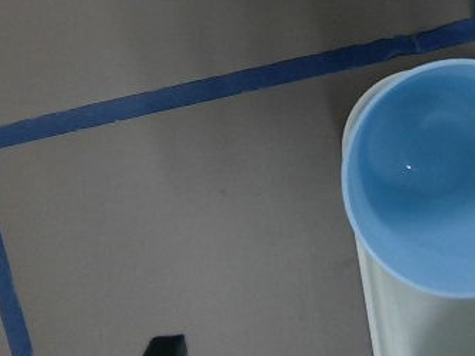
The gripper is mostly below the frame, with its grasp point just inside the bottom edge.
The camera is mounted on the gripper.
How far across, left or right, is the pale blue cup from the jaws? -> right: 42 mm
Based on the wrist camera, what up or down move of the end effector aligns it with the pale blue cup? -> up: 16 mm
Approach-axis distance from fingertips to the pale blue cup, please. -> about 129 mm
